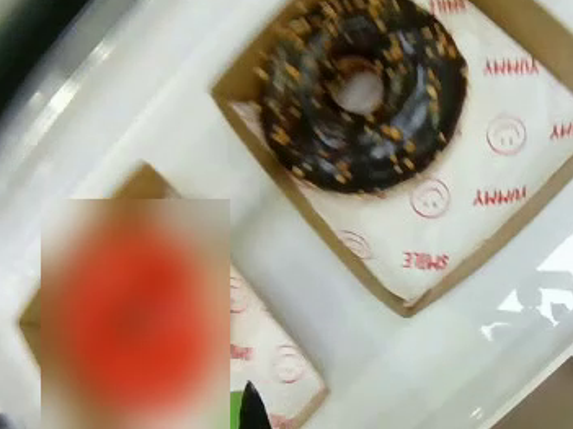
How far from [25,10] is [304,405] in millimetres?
213

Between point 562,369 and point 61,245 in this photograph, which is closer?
point 562,369

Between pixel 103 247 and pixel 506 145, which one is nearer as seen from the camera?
pixel 506 145

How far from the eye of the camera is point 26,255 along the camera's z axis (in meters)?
0.34

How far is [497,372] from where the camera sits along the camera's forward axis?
0.24m

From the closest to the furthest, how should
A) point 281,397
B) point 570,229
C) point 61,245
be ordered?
1. point 570,229
2. point 281,397
3. point 61,245

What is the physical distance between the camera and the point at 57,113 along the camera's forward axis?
33.6 centimetres

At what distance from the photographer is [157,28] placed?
316 mm

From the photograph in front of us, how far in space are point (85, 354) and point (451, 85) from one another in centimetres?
21.7

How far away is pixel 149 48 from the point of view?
317mm

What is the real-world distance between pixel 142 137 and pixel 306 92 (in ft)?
0.35

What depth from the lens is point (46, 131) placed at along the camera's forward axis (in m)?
0.34

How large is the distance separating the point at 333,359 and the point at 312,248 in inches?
2.06

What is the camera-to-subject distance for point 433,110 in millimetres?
234

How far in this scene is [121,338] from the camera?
277 mm

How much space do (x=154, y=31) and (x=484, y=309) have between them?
22.6 centimetres

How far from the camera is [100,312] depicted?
279 mm

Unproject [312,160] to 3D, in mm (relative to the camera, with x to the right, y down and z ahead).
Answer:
(11, -23, 251)

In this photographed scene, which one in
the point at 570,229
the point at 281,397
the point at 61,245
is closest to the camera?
the point at 570,229

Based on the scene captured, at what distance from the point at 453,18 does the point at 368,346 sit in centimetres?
15.6

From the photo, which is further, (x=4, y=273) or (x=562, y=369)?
(x=4, y=273)

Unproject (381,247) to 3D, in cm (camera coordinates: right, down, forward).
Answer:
(4.2, 1.5, 26.3)

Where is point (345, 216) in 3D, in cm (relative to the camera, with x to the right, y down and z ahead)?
(2.7, 0.1, 26.9)
